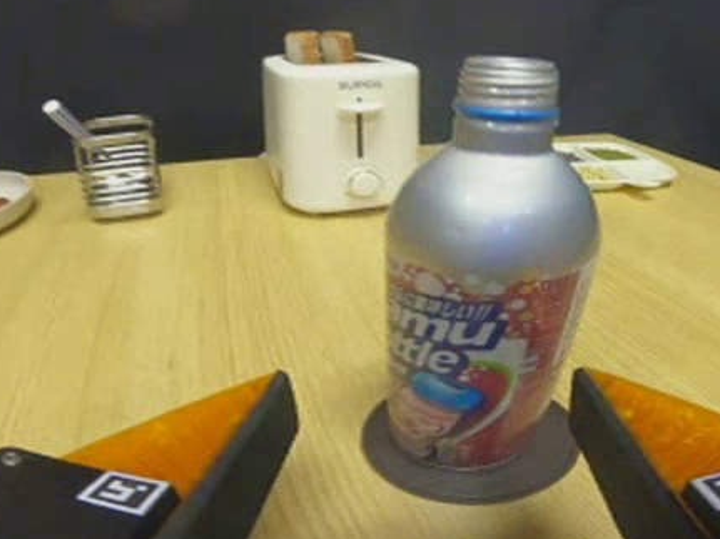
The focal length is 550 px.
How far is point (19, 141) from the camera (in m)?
0.547
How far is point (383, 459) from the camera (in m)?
0.185
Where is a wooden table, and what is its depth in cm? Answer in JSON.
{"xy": [86, 324], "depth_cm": 26.2}
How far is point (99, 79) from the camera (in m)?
0.552
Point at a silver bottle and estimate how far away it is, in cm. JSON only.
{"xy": [490, 291], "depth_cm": 14.0}
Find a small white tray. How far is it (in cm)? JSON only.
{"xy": [617, 162], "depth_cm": 55.4}
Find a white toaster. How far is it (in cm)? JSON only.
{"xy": [339, 132], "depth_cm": 41.1}
